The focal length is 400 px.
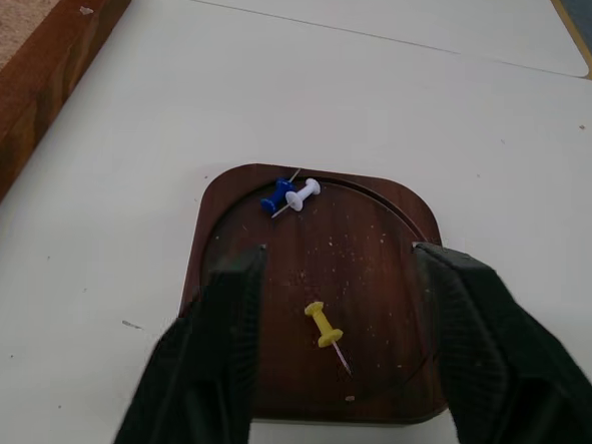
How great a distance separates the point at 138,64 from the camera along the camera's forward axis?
0.195 meters

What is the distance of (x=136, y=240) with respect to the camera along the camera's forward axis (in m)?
0.147

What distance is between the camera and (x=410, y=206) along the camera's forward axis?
172 millimetres

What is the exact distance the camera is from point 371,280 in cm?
14.8

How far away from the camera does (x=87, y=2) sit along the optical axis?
19.6 centimetres

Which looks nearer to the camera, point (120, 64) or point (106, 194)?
point (106, 194)

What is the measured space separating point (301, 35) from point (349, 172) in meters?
0.106

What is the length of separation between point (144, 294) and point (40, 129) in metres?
0.086

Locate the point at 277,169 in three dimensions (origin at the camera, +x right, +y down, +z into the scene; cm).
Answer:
(-0.8, -2.2, 16.6)

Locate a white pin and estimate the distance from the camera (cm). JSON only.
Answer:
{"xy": [303, 191], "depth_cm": 15.9}

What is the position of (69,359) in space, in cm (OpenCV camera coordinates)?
(-7.0, 4.2, 12.1)

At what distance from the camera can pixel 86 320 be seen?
128 millimetres

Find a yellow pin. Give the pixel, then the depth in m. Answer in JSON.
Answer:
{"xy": [325, 327], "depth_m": 0.130}

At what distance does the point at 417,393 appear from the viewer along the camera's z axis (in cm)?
12.8

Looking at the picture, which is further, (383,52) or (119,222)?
(383,52)

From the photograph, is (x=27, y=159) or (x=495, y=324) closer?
(x=495, y=324)

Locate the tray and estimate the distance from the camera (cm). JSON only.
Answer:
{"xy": [315, 293], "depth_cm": 14.1}

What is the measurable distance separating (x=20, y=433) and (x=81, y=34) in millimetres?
165

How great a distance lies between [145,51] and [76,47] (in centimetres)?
3.3

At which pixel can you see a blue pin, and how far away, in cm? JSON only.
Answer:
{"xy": [276, 195], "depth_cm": 15.6}

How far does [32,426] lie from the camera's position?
11.0 cm
